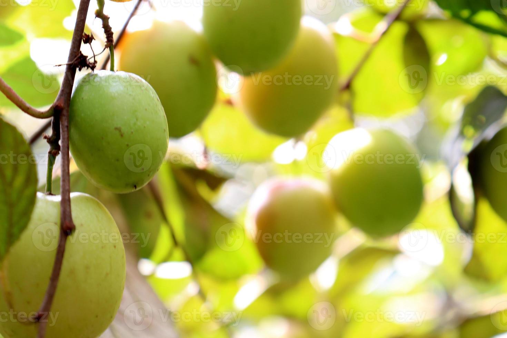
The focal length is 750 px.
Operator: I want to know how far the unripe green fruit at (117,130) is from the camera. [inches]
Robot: 8.3
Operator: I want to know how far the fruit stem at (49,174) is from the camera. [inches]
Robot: 8.6
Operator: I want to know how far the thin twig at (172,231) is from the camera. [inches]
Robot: 12.5
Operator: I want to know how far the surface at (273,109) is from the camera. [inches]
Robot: 12.6
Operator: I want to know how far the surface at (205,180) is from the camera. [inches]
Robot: 12.9
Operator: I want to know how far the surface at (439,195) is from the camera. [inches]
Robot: 14.7
